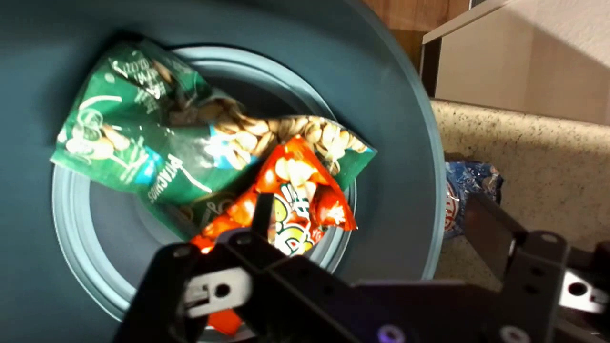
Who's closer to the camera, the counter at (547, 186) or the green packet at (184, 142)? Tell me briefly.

The green packet is closest.

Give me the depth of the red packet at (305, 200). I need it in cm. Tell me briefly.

Roughly 24.7 centimetres.

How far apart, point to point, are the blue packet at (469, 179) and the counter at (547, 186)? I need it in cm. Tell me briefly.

12.0 centimetres

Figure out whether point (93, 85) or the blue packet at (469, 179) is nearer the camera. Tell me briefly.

Point (93, 85), by the look of it.

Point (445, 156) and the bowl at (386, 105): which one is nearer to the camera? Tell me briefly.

That's the bowl at (386, 105).

